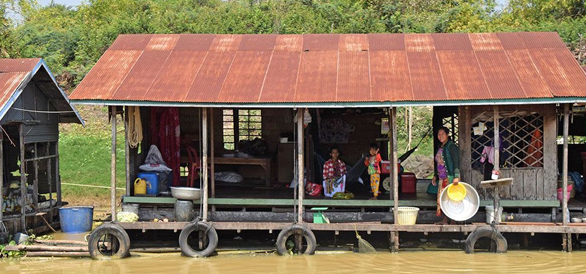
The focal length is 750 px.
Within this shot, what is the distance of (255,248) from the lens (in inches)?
538

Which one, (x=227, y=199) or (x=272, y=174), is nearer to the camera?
(x=227, y=199)

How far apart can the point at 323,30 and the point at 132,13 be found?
9.40 m

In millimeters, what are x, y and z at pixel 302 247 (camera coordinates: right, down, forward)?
(165, 1943, 13191)

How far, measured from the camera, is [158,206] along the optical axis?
1361 centimetres

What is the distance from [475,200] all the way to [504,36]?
3702 millimetres

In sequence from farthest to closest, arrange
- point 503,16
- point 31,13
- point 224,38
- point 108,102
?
point 31,13
point 503,16
point 224,38
point 108,102

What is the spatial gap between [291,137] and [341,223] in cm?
341

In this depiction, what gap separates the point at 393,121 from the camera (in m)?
12.8

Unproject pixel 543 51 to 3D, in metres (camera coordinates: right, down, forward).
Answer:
(4.63, -1.57, 13.88)

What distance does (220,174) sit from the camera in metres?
15.7

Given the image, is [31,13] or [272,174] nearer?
[272,174]

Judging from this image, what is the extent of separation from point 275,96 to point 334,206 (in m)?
2.28

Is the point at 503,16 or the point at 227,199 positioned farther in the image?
the point at 503,16

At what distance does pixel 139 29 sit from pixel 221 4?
467 inches

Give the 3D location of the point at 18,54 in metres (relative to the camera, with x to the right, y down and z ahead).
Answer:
(-9.68, -2.92, 26.51)

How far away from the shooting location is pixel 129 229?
1375cm

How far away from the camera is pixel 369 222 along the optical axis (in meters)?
13.2

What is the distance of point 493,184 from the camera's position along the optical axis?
12.6 m

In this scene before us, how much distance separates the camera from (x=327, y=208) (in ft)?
44.3

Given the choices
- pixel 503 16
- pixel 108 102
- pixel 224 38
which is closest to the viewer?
pixel 108 102

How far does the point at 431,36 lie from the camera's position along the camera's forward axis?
582 inches

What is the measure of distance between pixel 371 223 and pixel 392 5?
19914mm
